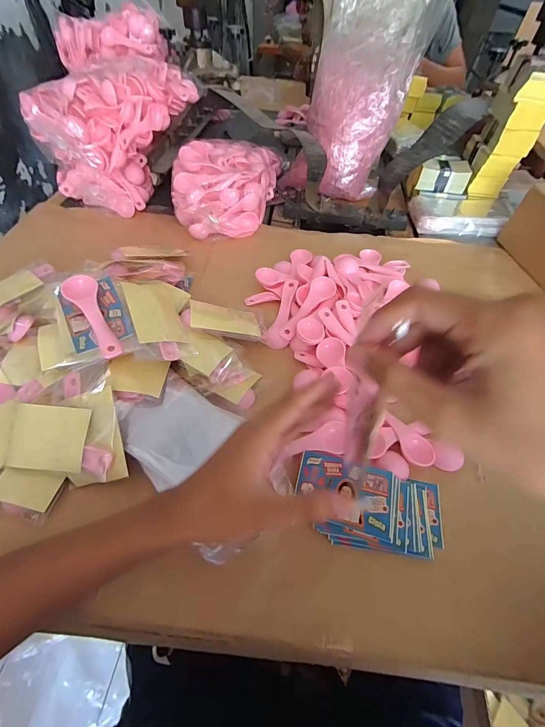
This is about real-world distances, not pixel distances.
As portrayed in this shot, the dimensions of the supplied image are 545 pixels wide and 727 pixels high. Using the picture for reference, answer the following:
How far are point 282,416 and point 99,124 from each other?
54.7 cm

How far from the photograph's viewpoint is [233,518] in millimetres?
212

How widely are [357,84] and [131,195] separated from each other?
0.444 m

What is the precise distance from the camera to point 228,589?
0.261 metres

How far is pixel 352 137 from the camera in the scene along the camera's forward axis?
575 mm

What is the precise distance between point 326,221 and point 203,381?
0.434 metres

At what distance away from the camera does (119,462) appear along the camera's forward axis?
0.996ft

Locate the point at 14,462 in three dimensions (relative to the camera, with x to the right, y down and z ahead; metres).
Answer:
(-0.251, 0.096, 0.305)

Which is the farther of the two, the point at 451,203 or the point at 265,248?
the point at 451,203

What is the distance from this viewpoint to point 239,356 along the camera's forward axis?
15.81 inches

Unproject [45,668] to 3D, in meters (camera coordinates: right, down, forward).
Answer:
(-0.549, 0.738, 0.759)

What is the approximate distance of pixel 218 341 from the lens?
39.0cm

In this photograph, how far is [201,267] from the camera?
19.91 inches

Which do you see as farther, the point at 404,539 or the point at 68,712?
the point at 68,712

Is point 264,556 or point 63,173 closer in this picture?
point 264,556

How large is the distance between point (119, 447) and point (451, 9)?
184.6 cm

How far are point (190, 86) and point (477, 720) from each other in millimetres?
1194

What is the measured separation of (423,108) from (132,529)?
3.668 ft

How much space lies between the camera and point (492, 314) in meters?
0.131

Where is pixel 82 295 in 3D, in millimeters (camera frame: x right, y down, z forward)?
(-210, -75, 347)

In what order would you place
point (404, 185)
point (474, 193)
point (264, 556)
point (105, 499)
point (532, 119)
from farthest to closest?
point (404, 185) → point (474, 193) → point (532, 119) → point (105, 499) → point (264, 556)

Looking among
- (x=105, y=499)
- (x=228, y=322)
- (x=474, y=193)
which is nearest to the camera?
(x=105, y=499)

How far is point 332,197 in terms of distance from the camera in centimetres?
66.7
